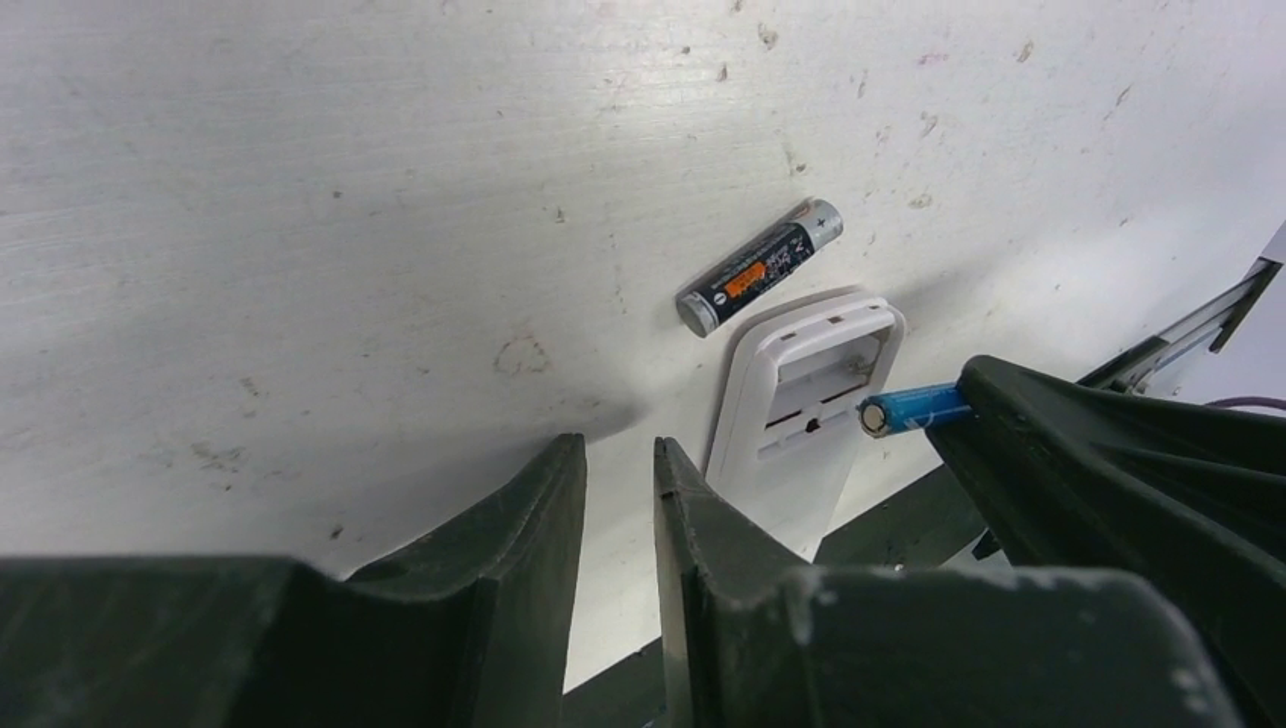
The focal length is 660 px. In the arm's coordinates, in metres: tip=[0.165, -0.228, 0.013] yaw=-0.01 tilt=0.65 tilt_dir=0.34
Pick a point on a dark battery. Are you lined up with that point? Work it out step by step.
Dark battery: at (765, 261)
Spot straight below the gripper: (600, 429)
Offset right in the picture ≈ 0.038 m
Offset up in the picture ≈ 0.036 m
Picture right, in the arm's axes = (cos(yaw), sin(yaw)) = (cos(-0.01), sin(-0.01)) = (1.000, -0.010)
Picture up, in the arm's axes = (-sin(yaw), cos(yaw)) = (0.010, 1.000)
Move = offset right * picture right + offset up * picture up = 0.038 * (1.000, -0.010) + 0.036 * (0.010, 1.000) = (0.038, 0.036) m
Goal = tip + move = (0.165, -0.228) + (0.038, 0.036) = (0.203, -0.192) m
Distance to move = sqrt(0.038^2 + 0.036^2) = 0.052 m
Lined up (within 0.02 m)? 0.052 >= 0.02, so no
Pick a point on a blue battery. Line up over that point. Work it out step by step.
Blue battery: at (904, 410)
Spot straight below the gripper: (600, 429)
Offset right in the picture ≈ 0.062 m
Offset up in the picture ≈ 0.002 m
Picture right, in the arm's axes = (cos(yaw), sin(yaw)) = (cos(-0.01), sin(-0.01)) = (1.000, -0.010)
Picture up, in the arm's axes = (-sin(yaw), cos(yaw)) = (0.010, 1.000)
Move = offset right * picture right + offset up * picture up = 0.062 * (1.000, -0.010) + 0.002 * (0.010, 1.000) = (0.062, 0.001) m
Goal = tip + move = (0.165, -0.228) + (0.062, 0.001) = (0.227, -0.227) m
Distance to move = sqrt(0.062^2 + 0.001^2) = 0.062 m
Already lined up (within 0.02 m)? 0.062 >= 0.02, so no
